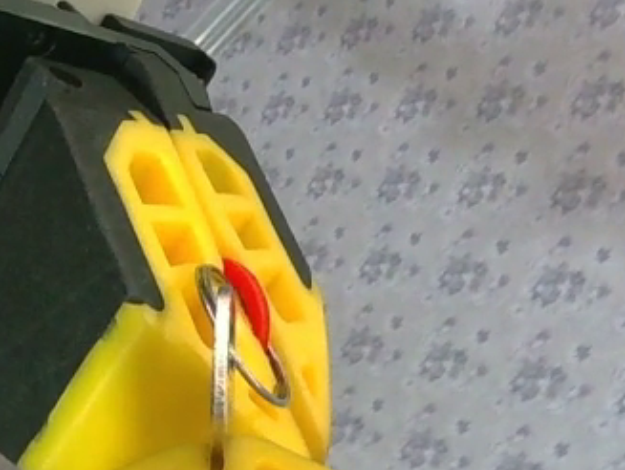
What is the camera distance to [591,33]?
0.732 metres

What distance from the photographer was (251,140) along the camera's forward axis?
0.910 metres

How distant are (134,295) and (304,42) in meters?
0.827

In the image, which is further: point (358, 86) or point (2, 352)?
point (358, 86)

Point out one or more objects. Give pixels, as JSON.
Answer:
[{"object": "silvery split ring", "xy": [257, 358]}]

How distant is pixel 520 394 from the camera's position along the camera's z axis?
2.379 ft

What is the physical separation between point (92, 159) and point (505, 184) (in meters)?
0.686

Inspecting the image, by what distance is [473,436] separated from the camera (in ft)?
2.428

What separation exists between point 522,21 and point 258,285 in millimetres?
714

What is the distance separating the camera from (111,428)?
4.11 inches

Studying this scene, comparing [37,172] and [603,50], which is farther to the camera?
[603,50]

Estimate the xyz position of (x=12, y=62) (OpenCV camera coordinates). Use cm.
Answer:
(-4.9, -2.9, 11.6)

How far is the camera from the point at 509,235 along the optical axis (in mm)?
747

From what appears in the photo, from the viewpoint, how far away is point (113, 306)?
0.099 meters

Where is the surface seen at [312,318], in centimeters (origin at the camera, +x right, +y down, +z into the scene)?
(0.0, 1.5, 13.4)

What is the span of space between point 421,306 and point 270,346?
2.216 ft

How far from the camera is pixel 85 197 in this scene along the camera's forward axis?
0.333 ft
